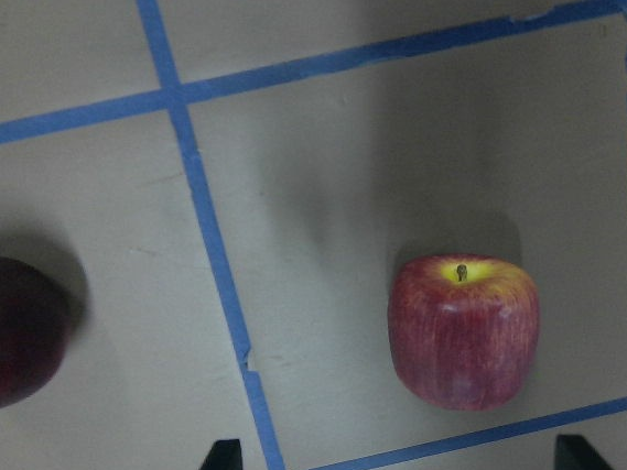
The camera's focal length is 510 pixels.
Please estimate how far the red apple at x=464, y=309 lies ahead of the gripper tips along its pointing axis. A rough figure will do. Around 7cm.
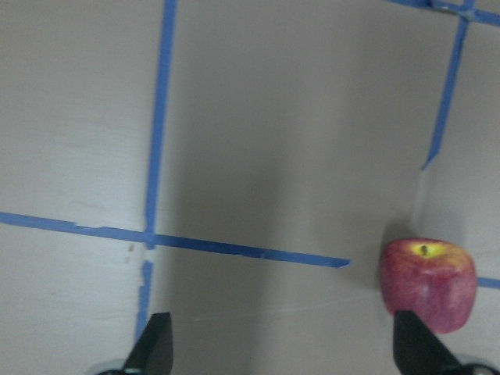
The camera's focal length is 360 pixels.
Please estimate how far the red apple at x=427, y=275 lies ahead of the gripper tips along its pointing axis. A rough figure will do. Around 12cm.
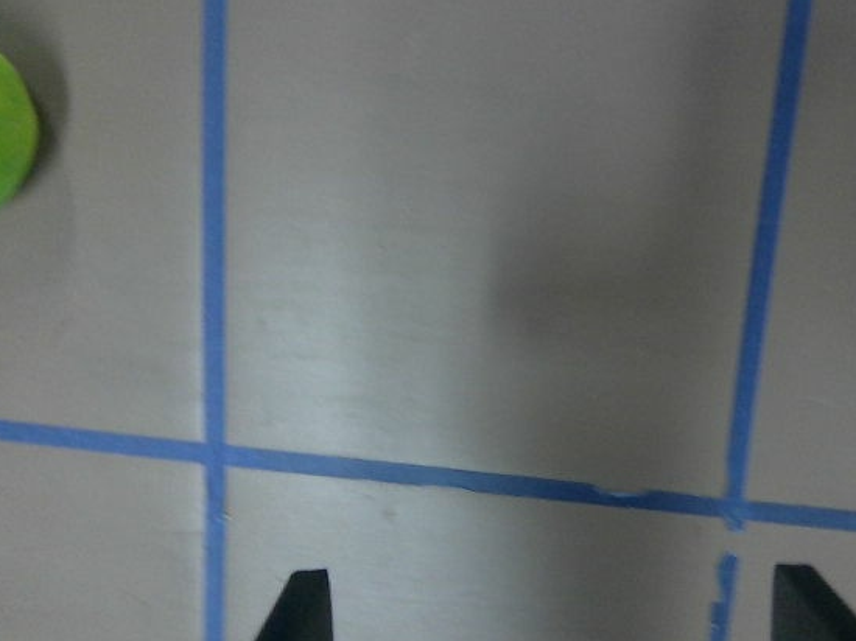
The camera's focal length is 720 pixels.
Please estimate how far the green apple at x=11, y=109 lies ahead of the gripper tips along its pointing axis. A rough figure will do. Around 14cm.
